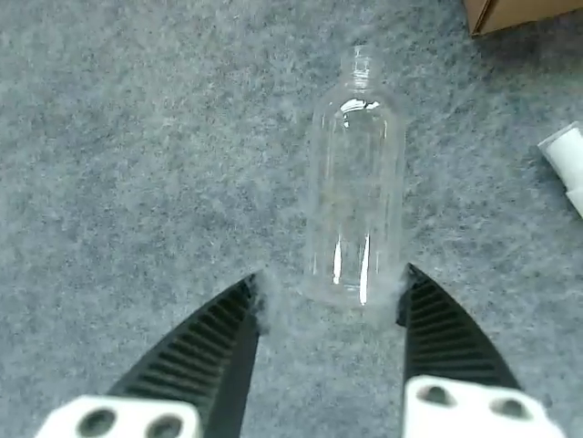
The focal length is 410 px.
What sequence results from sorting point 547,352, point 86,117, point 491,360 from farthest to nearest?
point 86,117
point 547,352
point 491,360

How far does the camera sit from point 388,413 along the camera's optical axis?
20.0cm

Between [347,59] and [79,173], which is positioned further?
[79,173]

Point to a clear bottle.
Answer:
[356,182]

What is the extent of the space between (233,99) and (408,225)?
110mm

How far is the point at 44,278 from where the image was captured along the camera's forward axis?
242 millimetres

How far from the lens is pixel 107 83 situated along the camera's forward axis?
0.759ft

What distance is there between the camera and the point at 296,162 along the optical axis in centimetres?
20.8

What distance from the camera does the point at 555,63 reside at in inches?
7.20

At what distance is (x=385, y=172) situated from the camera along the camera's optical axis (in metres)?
0.199

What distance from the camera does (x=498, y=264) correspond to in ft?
0.619

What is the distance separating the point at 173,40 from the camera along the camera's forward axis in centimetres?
22.2

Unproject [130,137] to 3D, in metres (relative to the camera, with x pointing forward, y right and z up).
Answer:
(0.229, -0.089, 0.045)

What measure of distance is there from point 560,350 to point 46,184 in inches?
11.04

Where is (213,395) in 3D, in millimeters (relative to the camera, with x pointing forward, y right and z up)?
(84, -16, -36)

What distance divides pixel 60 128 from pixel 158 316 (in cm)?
12.2

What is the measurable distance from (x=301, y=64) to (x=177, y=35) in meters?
0.071
